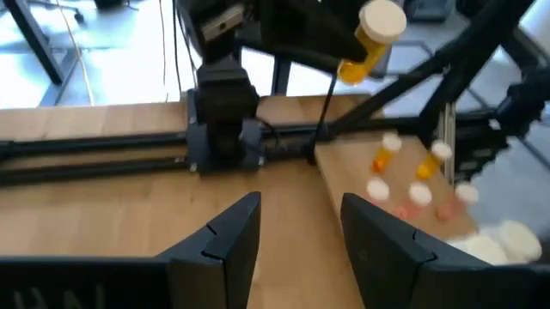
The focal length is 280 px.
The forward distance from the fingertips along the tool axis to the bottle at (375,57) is 10.9 cm.
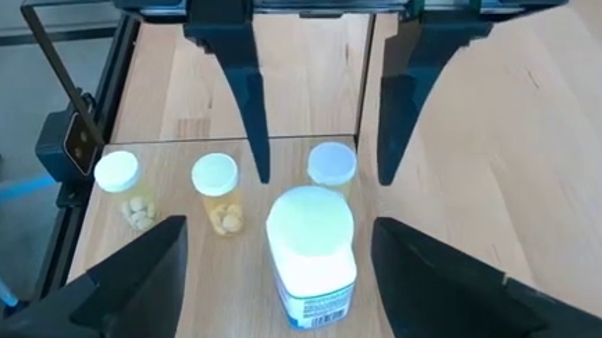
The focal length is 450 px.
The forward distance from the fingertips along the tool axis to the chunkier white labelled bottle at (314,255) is 7.5 cm.
